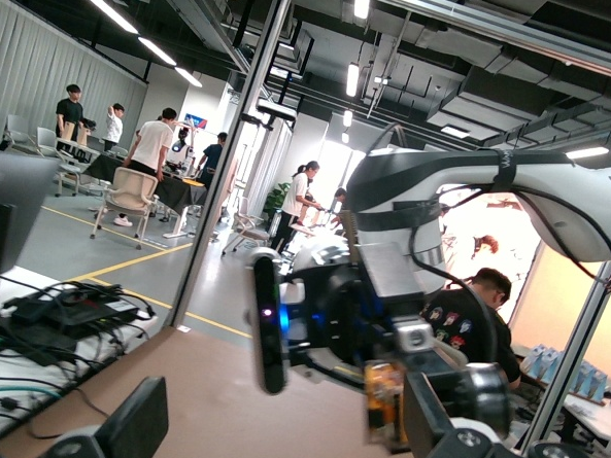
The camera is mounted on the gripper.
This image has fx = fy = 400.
- Farther one, the spot at pixel (374, 450) or the switch at (384, 382)?
- The spot at pixel (374, 450) is more distant.
- What depth would a depth sensor at the camera report for the spot at pixel (391, 154)?
- Depth: 15.9 inches.
- Is the spot at pixel (259, 409) nearer to the camera than the spot at pixel (297, 325), or the other way round?
- The spot at pixel (297, 325) is nearer the lens.
